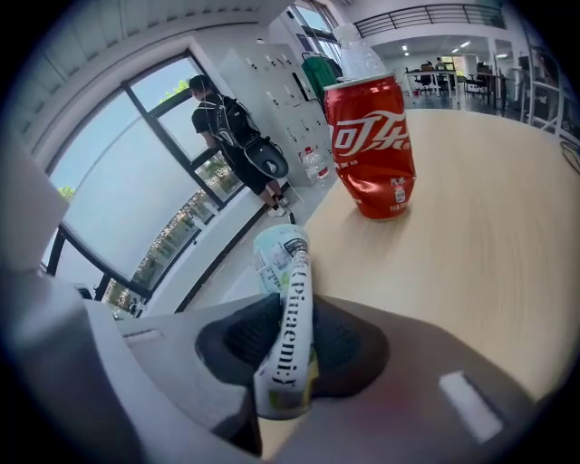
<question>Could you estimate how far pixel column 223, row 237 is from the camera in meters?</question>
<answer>Looks like 1.51 m.</answer>
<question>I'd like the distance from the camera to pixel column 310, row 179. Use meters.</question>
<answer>The camera is 1.54 m from pixel column 310, row 179.</answer>
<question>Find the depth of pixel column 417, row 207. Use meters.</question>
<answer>0.12 m, roughly.</answer>
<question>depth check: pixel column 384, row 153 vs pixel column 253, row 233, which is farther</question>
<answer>Pixel column 253, row 233 is further.</answer>
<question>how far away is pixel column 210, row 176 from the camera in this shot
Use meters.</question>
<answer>I'd estimate 1.49 m.</answer>
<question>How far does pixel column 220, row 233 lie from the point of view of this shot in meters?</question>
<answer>The camera is 1.48 m from pixel column 220, row 233.</answer>
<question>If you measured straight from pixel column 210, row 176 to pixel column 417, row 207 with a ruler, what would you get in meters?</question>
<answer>They're about 1.92 m apart.</answer>
